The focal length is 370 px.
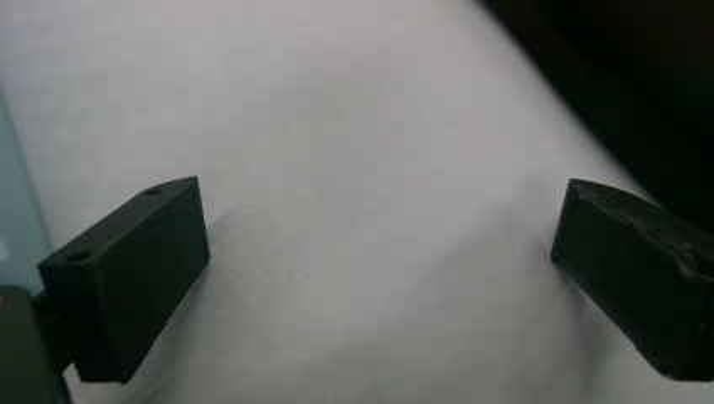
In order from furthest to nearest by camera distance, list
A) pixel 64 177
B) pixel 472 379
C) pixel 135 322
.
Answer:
pixel 64 177, pixel 472 379, pixel 135 322

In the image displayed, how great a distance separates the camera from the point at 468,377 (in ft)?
0.283

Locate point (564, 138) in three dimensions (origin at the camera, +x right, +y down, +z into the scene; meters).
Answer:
(0.065, -0.020, 0.114)

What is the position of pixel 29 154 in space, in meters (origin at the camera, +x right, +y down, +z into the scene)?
(-0.099, -0.015, 0.110)

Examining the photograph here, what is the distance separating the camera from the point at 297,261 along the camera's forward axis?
0.097 meters

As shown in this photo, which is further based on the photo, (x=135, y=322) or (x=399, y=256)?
(x=399, y=256)

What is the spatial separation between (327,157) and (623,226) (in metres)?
0.075

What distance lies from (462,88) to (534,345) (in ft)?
0.264

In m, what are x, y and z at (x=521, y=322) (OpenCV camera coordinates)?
(0.041, 0.030, 0.091)

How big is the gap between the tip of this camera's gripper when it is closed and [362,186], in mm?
12

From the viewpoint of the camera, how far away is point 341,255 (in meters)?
0.098

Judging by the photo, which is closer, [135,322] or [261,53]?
[135,322]

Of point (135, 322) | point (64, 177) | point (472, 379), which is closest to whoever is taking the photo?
point (135, 322)

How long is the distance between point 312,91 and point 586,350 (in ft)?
0.349

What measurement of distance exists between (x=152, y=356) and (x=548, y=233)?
0.107 metres

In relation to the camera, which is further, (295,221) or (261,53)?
(261,53)

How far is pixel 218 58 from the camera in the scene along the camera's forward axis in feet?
0.411

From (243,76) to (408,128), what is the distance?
0.058m

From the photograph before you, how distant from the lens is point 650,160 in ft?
0.329

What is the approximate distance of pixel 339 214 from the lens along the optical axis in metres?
0.103

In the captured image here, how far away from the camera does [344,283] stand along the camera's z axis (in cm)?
9.5

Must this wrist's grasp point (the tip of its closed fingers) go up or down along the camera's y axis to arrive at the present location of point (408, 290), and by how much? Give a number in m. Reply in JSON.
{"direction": "down", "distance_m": 0.021}

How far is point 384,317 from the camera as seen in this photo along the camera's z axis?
0.301ft

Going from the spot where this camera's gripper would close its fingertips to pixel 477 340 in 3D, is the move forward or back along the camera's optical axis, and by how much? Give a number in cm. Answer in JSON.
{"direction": "back", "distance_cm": 2.2}

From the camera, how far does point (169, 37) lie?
0.129m

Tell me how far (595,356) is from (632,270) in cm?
3.7

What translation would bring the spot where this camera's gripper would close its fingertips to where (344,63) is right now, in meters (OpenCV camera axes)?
(-0.014, -0.050, 0.013)
